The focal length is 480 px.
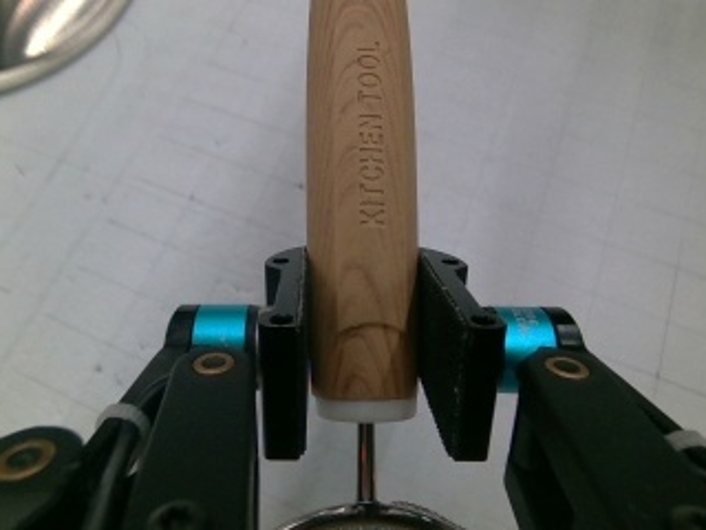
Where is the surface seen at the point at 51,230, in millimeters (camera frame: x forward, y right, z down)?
(168, -111, -13)

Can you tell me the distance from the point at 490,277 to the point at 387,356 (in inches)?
3.86

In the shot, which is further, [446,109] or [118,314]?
[446,109]

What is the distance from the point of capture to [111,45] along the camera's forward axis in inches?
7.82

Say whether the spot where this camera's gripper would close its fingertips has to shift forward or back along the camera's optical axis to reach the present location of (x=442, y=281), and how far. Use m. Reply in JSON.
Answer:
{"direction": "back", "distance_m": 0.034}

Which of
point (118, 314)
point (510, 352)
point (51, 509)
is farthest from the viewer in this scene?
point (118, 314)

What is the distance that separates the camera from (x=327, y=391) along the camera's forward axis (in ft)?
0.267

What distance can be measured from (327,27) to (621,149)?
0.470 ft

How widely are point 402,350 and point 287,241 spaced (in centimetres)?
9.7

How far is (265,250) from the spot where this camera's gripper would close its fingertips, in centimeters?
6.5

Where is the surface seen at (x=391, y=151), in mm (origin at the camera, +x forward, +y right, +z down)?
(89, 7, -21)

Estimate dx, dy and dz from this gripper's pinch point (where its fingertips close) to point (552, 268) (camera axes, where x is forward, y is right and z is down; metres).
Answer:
(0.058, 0.068, -0.006)

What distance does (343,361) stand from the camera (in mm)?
81

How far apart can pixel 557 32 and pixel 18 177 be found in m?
0.228

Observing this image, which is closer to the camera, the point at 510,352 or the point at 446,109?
the point at 510,352

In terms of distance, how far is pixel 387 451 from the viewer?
148 mm

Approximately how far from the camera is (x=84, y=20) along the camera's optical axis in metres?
0.198

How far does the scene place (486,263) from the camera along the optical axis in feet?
0.561

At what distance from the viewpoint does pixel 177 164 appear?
18.0cm

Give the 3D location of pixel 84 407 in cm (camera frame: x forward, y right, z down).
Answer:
(14.7, -8.6, 4.6)

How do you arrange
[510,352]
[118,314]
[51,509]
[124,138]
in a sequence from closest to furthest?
[51,509] < [510,352] < [118,314] < [124,138]

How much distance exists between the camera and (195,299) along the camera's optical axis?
0.162m

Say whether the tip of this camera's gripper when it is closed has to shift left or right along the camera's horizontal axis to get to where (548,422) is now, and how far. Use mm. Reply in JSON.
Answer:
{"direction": "right", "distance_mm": 24}

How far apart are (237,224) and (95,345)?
6.3 centimetres

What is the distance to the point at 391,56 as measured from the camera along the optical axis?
0.094m

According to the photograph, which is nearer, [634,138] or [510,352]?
[510,352]
